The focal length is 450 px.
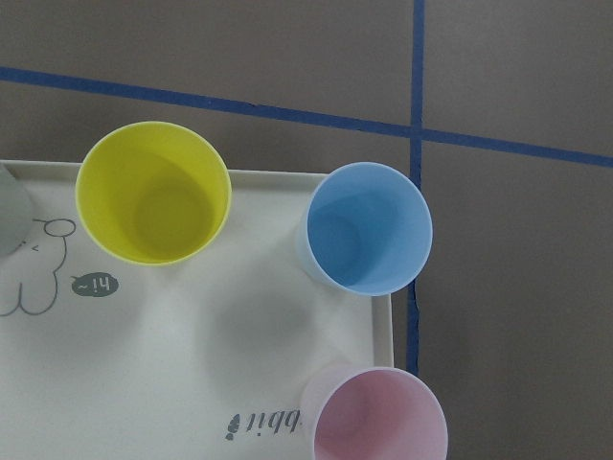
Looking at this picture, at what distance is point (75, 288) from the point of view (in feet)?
0.95

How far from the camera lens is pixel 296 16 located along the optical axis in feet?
1.17

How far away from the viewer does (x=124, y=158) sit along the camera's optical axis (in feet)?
0.83

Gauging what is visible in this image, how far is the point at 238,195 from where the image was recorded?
323 millimetres

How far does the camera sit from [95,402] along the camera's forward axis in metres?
0.28

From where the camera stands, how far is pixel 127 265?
30.0 centimetres

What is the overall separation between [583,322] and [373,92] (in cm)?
25.8

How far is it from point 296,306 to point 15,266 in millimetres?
185

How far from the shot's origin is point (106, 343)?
29.0cm

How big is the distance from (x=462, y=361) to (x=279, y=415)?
14.5 cm

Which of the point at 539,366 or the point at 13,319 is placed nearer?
the point at 13,319

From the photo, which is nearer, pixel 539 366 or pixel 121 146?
pixel 121 146

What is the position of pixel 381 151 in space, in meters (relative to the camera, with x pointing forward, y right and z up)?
(0.354, 0.059, 0.064)

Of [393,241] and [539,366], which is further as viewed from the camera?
[539,366]

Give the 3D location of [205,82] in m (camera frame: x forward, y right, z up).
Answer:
(0.332, -0.076, 0.111)

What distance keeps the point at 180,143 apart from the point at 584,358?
35.5cm

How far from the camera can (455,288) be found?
1.147 ft

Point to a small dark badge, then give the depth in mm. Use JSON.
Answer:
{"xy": [95, 285], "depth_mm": 294}
